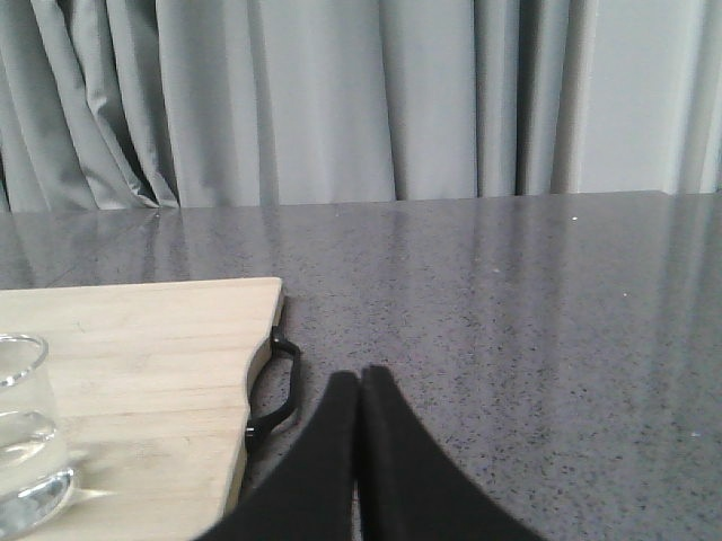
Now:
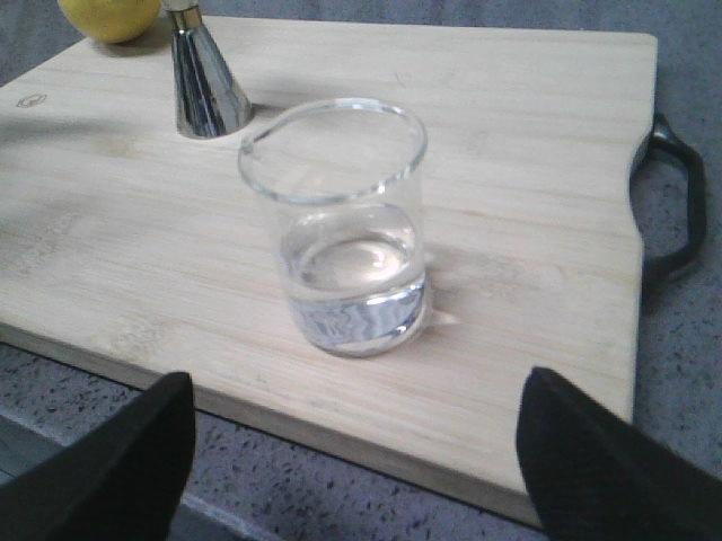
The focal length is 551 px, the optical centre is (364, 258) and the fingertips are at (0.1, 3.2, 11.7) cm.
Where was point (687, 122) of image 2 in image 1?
[304, 330]
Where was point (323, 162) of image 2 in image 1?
out of view
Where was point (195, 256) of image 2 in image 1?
out of view
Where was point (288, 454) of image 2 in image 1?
out of view
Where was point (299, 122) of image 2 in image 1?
out of view
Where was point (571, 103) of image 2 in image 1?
[216, 326]
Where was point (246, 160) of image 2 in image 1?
out of view
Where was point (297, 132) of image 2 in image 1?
out of view
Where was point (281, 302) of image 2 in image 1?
out of view
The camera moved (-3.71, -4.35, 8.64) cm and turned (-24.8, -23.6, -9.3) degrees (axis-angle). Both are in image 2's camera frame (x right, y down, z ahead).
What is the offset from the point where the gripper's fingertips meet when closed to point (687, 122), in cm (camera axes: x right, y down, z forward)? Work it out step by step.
Match in image 1: (304, 330)
Lens distortion: small
Corrected for the turn = (304, 330) rotated by (24.8, 23.6, 9.3) degrees = (551, 90)
Shift in x = 551 − 687 = -136 px
Pixels from centre = 551 − 364 = 187 px
Depth = (focal length × move right − pixels from centre × move ahead) ÷ shift = (551 × (-3.71) − 187 × 8.64) ÷ (-136) = (-2044.21 − 1615.68) ÷ (-136) = -3659.89 ÷ (-136) = 26.9 cm
Right of the camera ≈ 15.6 cm
Down from the camera ≈ -6.6 cm
From the fingertips = (right, down, depth) − fingertips = (15.6, -6.6, 26.9) − (0.1, 3.2, 11.7) = (15.5, -9.8, 15.2) cm
Between the fingers? no
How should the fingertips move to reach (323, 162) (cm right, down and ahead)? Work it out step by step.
Match in image 1: out of view, so can't triangulate
Depth ≈ 15.3 cm
Right of the camera = (x − centre x) × depth ÷ focal length = (323 − 364) × 15.3 ÷ 551 = -1.1 cm
Down from the camera = (y − centre y) × depth ÷ focal length = (162 − 258) × 15.3 ÷ 551 = -2.7 cm
From the fingertips = (right, down, depth) − fingertips = (-1.1, -2.7, 15.3) − (0.1, 3.2, 11.7) = (-1.2, -5.9, 3.6) cm
Between the fingers? no
